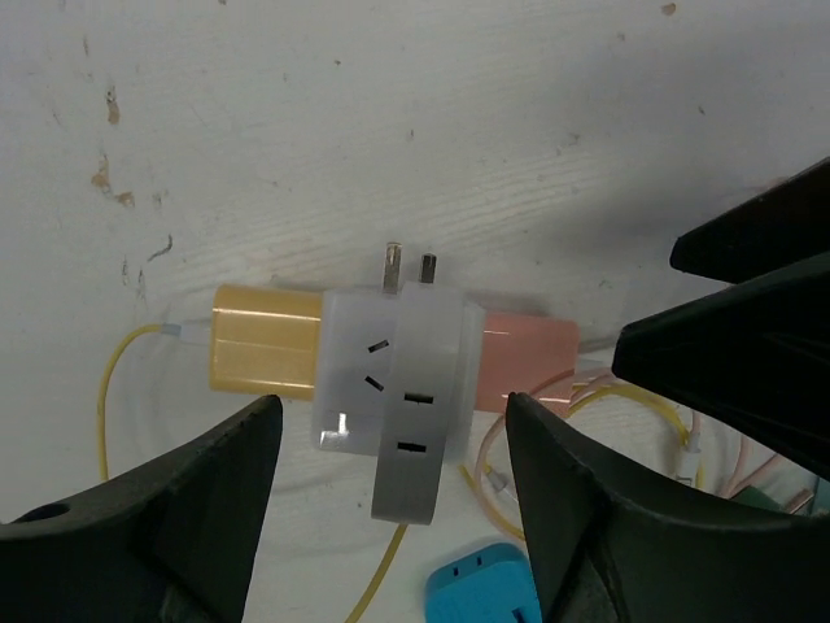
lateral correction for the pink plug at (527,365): right
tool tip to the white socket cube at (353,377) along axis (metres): 0.022
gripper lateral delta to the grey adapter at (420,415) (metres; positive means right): 0.007
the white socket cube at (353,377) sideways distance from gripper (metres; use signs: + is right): -0.016
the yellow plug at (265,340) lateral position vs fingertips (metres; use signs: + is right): -0.052
